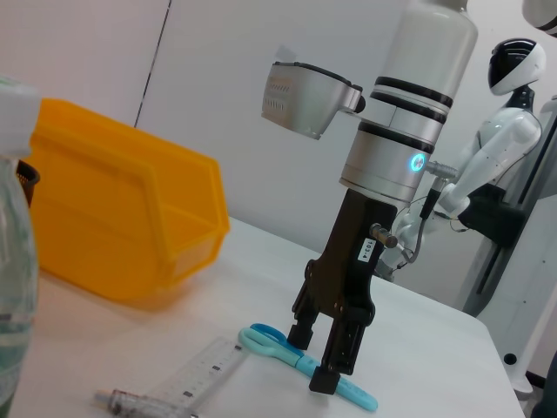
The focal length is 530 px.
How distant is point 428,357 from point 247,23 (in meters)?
0.538

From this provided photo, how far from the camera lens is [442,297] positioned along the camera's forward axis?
2.306m

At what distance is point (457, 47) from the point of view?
342mm

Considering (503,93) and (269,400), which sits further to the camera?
(503,93)

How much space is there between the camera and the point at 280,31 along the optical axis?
79.3 cm

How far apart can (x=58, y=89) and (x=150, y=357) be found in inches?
15.83

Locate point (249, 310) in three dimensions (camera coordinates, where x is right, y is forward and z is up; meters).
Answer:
(-0.023, 0.509, -0.095)

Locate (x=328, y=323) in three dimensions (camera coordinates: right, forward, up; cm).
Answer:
(5.7, 54.5, -11.5)

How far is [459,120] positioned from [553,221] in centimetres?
66.4

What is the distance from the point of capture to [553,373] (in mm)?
1333

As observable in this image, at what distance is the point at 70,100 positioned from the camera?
26.43 inches

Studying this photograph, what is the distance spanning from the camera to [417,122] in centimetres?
35.3

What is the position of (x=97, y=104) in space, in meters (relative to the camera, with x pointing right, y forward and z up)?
(-0.241, 0.735, 0.148)

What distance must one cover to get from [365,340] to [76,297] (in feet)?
0.919

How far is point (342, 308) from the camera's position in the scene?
37.7cm

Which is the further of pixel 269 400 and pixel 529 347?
pixel 529 347

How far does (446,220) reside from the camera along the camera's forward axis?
6.101ft

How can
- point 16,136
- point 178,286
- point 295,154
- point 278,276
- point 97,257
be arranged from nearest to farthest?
point 16,136 → point 97,257 → point 178,286 → point 278,276 → point 295,154

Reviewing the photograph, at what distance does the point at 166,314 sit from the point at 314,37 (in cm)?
50.6

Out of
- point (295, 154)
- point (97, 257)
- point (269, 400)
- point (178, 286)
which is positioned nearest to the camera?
point (269, 400)

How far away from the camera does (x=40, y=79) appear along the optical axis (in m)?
0.603

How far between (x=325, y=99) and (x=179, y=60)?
53.9cm

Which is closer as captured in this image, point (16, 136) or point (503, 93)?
point (16, 136)
